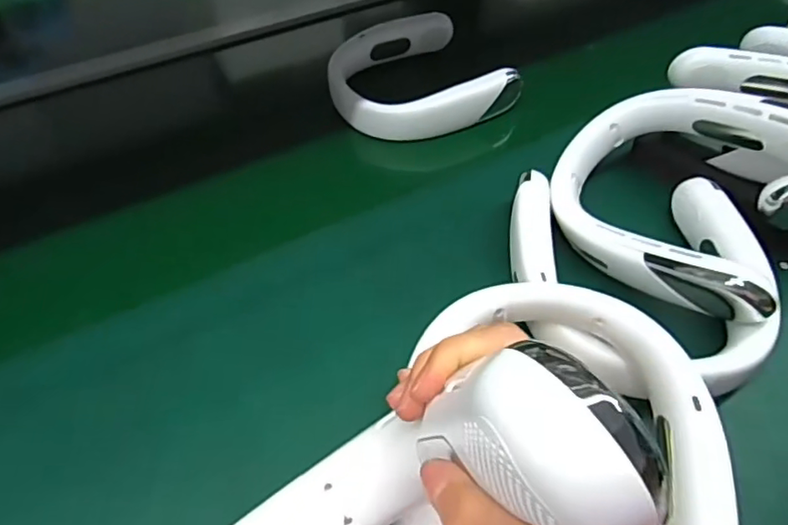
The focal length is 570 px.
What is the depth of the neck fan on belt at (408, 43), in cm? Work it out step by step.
Edge pixels: (339, 114), (516, 70)
Real size ≈ 21.9 cm
Apparent size = √((516 − 339)² + (114 − 70)²) = 182 px
Depth = focal length × real size ÷ apparent size = 570 × 21.9 ÷ 182 = 68.6 cm
